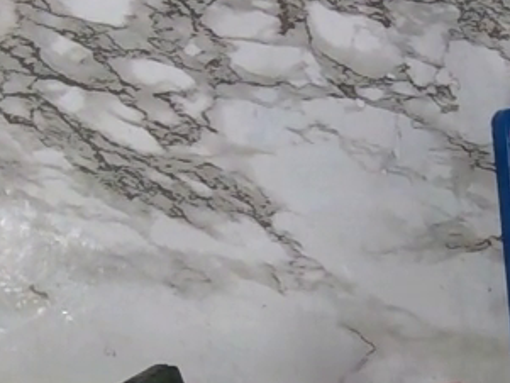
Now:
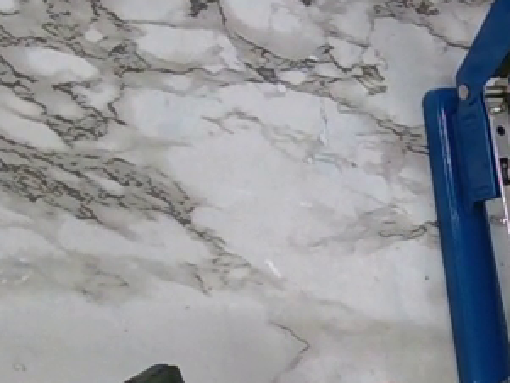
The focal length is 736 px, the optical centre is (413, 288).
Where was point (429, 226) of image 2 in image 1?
[493, 240]
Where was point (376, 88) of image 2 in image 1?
[449, 107]
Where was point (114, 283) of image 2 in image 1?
[198, 279]
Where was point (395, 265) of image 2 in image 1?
[460, 275]
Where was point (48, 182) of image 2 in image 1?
[144, 182]
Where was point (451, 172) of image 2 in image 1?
out of view
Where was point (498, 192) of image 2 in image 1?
out of view
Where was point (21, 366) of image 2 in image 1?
[111, 352]
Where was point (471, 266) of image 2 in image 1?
out of view
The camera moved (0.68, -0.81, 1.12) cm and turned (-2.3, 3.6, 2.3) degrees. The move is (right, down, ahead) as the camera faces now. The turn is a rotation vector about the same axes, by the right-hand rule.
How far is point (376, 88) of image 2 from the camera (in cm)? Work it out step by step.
Match in image 1: (449, 107)
Lens distortion: small
With the camera's turn undone = (449, 107) rotated by (2.3, -3.6, -2.3) degrees = (395, 75)
Shift in x = 395 - 376 = 19 px
Pixels from centre = 395 - 413 = -18 px
Depth = (focal length * move right - pixels from centre * move ahead) / shift = (736 * 0.68 - (-18) * 1.12) / 19 = (500.48 - (-20.16)) / 19 = 520.64 / 19 = 27.4 cm
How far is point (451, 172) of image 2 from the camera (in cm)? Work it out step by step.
Match in image 1: out of view, so can't triangulate
Depth: about 28.9 cm
